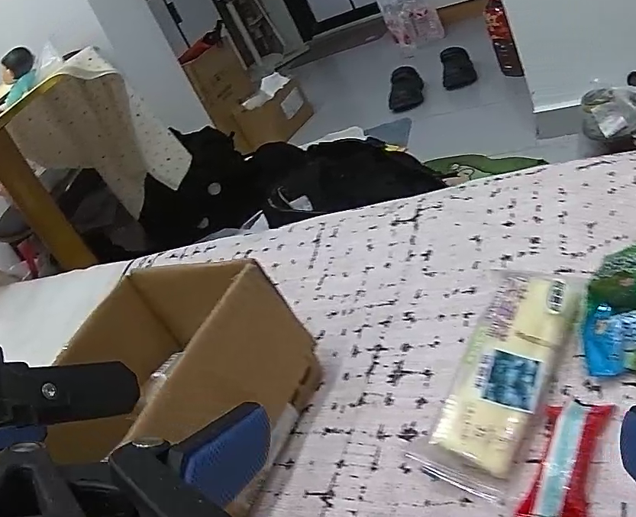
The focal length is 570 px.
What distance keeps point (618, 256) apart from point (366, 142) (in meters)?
1.025

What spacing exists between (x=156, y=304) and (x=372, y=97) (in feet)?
5.816

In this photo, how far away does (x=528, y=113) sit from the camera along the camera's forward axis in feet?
4.794

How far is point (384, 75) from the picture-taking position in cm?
218.1

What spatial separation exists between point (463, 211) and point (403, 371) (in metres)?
0.148

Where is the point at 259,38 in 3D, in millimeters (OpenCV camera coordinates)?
(-384, -1267, 3156)

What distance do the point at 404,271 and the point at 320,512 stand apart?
0.633 feet

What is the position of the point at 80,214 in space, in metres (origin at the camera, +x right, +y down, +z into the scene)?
(-0.730, -0.134, 1.630)

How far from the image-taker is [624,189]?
1.118 ft

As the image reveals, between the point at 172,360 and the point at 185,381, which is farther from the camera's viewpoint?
the point at 172,360

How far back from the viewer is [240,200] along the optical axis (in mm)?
1606

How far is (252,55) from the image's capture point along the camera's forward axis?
10.189ft

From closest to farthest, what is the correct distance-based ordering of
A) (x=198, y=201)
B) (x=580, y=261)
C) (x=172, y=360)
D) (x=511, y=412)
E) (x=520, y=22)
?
(x=511, y=412) < (x=580, y=261) < (x=172, y=360) < (x=520, y=22) < (x=198, y=201)

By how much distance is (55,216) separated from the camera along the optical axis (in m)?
1.150

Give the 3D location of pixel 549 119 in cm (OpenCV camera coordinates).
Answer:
(56.0, -35.1, 130.1)

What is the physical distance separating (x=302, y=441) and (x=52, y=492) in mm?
286

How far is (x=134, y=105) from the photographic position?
112.8cm

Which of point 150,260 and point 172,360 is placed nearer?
point 172,360

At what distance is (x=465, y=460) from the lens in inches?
10.01

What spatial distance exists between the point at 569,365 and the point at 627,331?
43 mm

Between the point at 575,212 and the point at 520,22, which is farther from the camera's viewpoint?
the point at 520,22

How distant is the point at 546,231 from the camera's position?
14.72 inches

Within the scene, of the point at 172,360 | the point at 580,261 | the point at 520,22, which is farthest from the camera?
the point at 520,22
